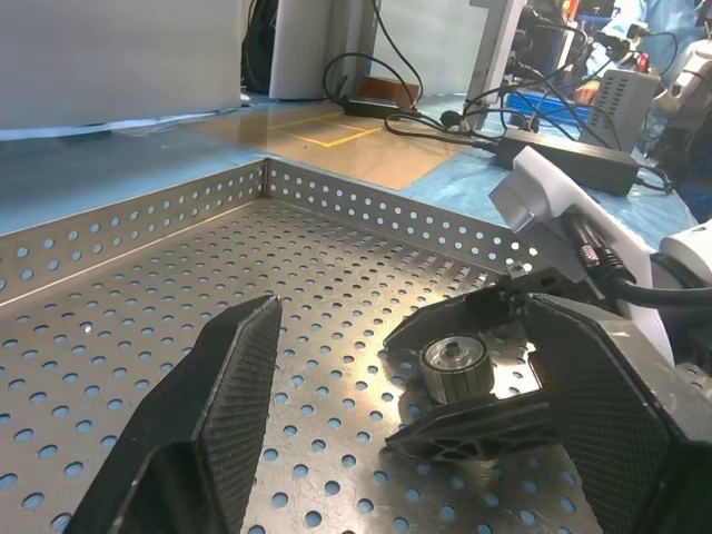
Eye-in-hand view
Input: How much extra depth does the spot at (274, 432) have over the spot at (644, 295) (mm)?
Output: 48 mm
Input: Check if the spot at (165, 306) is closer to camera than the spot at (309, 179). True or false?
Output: true
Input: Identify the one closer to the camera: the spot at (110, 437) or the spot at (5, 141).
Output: the spot at (110, 437)
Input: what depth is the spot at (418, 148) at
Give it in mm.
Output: 716 mm
